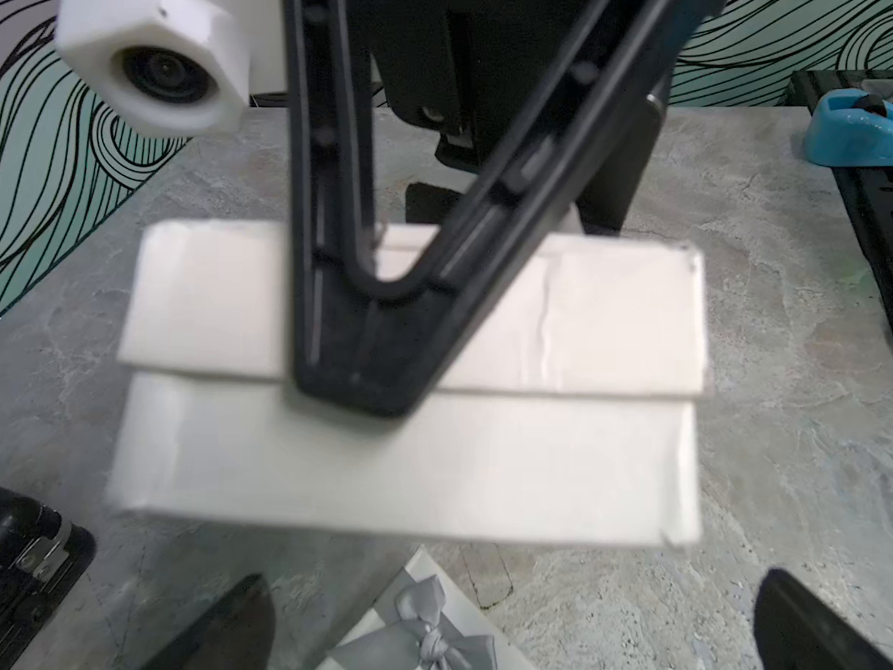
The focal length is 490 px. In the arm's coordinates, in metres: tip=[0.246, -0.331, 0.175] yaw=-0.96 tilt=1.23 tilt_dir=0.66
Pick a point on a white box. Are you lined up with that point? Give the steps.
White box: at (407, 467)
Going straight down, the gripper lands at: (514, 584)
Offset right in the image ≈ -0.006 m
Offset up in the image ≈ -0.002 m
Image right, in the arm's axes = (cos(yaw), sin(yaw)) = (cos(-0.96), sin(-0.96)) = (0.574, -0.819)
Image up, in the arm's axes = (-sin(yaw), cos(yaw)) = (0.819, 0.574)
Move = offset right × image right + offset up × image up = -0.006 × (0.574, -0.819) + (-0.002) × (0.819, 0.574) = (-0.005, 0.004) m
Goal = tip + move = (0.246, -0.331) + (-0.005, 0.004) = (0.241, -0.327) m
Distance to move = √((-0.005)² + 0.004²) = 0.006 m
Lined up (within 0.02 m)? 0.006 < 0.02, so yes
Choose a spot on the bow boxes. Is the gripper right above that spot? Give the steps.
Bow boxes: at (422, 657)
Going straight down, the gripper lands at: (514, 584)
Offset right in the image ≈ -0.057 m
Offset up in the image ≈ 0.012 m (as if seen from straight overhead; perspective puts the point's pixel below the landing spot)
Image right, in the arm's axes = (cos(yaw), sin(yaw)) = (cos(-0.96), sin(-0.96)) = (0.574, -0.819)
Image up, in the arm's axes = (-sin(yaw), cos(yaw)) = (0.819, 0.574)
Move = offset right × image right + offset up × image up = -0.057 × (0.574, -0.819) + 0.012 × (0.819, 0.574) = (-0.023, 0.054) m
Goal = tip + move = (0.246, -0.331) + (-0.023, 0.054) = (0.223, -0.277) m
Distance to move = √((-0.023)² + 0.054²) = 0.059 m
Lined up (within 0.02 m)? 0.059 ≥ 0.02, so no
